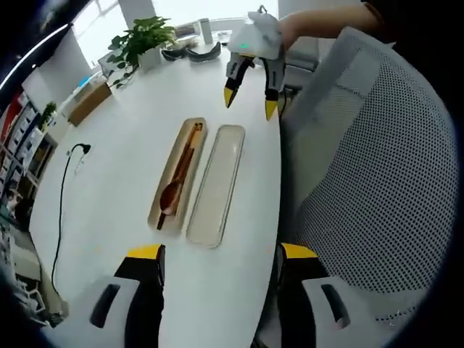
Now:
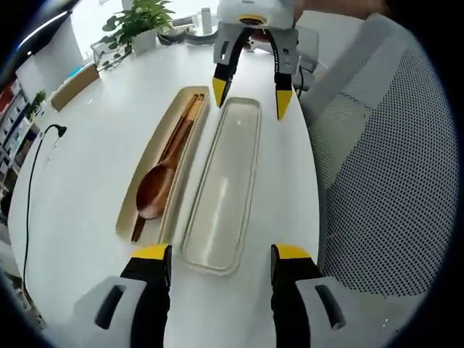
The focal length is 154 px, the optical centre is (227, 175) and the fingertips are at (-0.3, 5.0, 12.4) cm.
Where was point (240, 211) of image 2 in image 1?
[222, 209]
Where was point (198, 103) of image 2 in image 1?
[197, 133]
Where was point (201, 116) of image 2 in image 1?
[200, 142]
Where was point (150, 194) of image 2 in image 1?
[168, 200]
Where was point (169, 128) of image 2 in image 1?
[178, 154]
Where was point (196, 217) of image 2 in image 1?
[196, 214]
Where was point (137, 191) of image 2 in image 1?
[160, 198]
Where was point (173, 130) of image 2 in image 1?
[181, 156]
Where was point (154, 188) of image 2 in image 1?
[170, 196]
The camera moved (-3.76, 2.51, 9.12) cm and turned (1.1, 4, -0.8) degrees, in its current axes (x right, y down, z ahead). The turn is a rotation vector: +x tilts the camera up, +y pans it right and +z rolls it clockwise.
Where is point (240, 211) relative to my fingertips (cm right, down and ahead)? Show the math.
Match in image 1: (222, 209)
Lens distortion: small
Corrected for the turn = (222, 209) rotated by (-1.1, -4, 0.8) degrees = (211, 212)
Disparity in x = 211 - 240 = -29 px
Pixels from centre = 211 - 227 = -16 px
Depth = (focal length · move right - pixels from centre · move ahead) / disparity = (154 · (-3.76) - (-16) · 9.12) / (-29) = (-579.04 - (-145.92)) / (-29) = -433.12 / (-29) = 14.9 cm
Right of the camera = (x - centre x) · depth / focal length = (240 - 227) · 14.9 / 154 = 1.3 cm
Down from the camera = (y - centre y) · depth / focal length = (211 - 175) · 14.9 / 154 = 3.5 cm
From the fingertips = (right, down, depth) - fingertips = (1.3, 3.5, 14.9) - (-0.3, 5.0, 12.4) = (1.6, -1.5, 2.5) cm
Would the fingertips close on that exact spot? no
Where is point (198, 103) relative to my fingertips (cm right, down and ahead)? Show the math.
Match in image 1: (197, 133)
Lens distortion: too large to triangulate
Estimated depth ≈ 21.0 cm
Right of the camera ≈ -4.4 cm
Down from the camera ≈ -10.8 cm
From the fingertips = (right, down, depth) - fingertips = (-4.4, -10.8, 21.0) - (-0.3, 5.0, 12.4) = (-4.1, -15.8, 8.6) cm
Would the fingertips close on that exact spot? no
